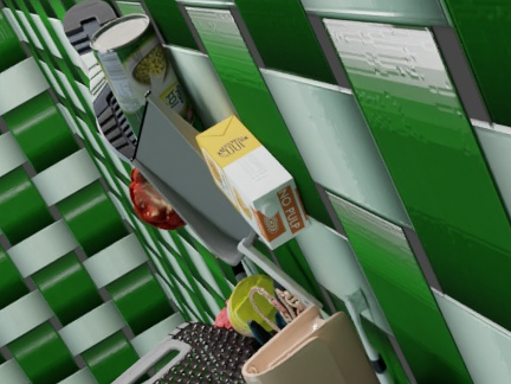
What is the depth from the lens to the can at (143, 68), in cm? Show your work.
Opposite edges: (137, 13), (186, 121)
Real size across the view ≈ 12.2 cm
Size in the image = √((186 - 137)² + (121 - 13)²) = 119 px
Focal length ≈ 1090 px
Distance from the camera = focal length · real size / size in the image = 1090 · 12.2 / 119 = 111.7 cm
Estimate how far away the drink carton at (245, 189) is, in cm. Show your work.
Opposite edges: (211, 126), (298, 234)
Real size across the view ≈ 12.1 cm
Size in the image = √((298 - 211)² + (234 - 126)²) = 139 px
Distance from the camera = focal length · real size / size in the image = 1090 · 12.1 / 139 = 94.9 cm
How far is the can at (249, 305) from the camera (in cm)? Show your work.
Opposite edges: (253, 274), (253, 336)
Real size across the view ≈ 7.4 cm
Size in the image = 336 - 274 = 62 px
Distance from the camera = focal length · real size / size in the image = 1090 · 7.4 / 62 = 130.1 cm
